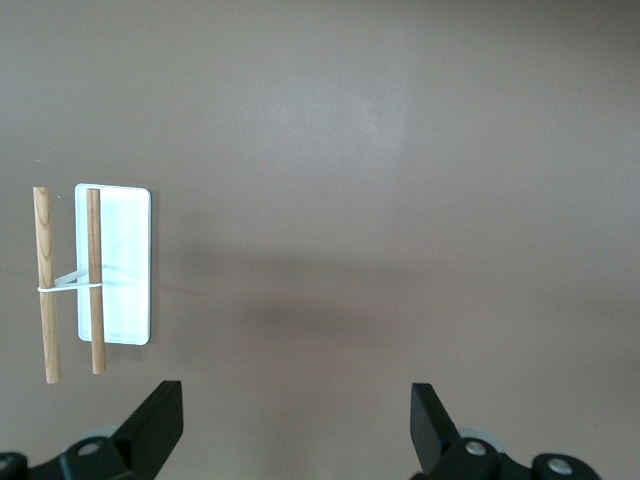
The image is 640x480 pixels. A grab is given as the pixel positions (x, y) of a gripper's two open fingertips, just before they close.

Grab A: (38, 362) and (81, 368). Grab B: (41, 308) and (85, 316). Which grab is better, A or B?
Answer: B

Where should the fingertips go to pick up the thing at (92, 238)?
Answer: [[80, 260], [82, 304]]

